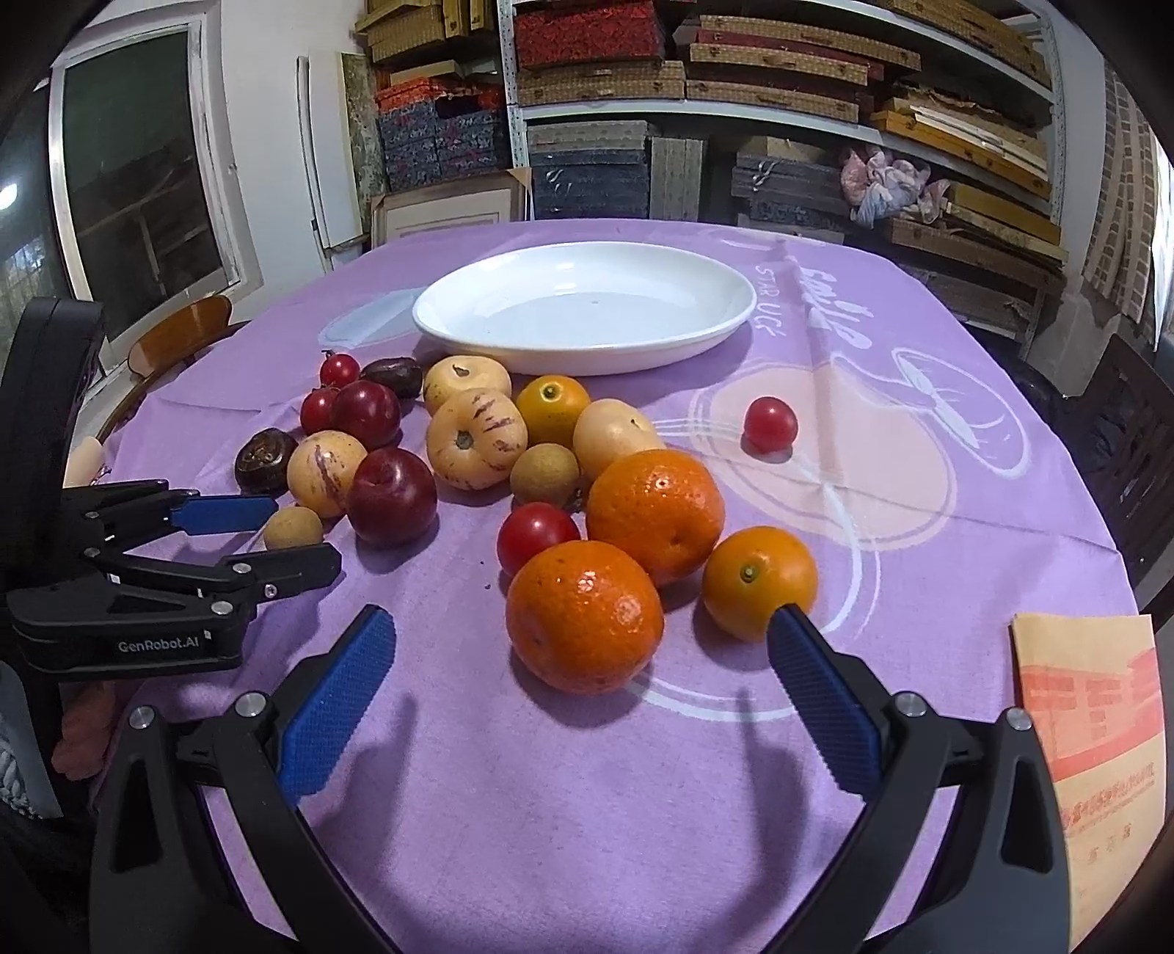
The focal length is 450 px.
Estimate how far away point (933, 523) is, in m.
0.17
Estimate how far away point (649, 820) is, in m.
0.10
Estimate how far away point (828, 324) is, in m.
0.31
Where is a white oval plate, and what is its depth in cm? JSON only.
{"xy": [588, 312], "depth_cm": 33.6}
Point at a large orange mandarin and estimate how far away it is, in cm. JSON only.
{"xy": [584, 615], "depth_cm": 11.1}
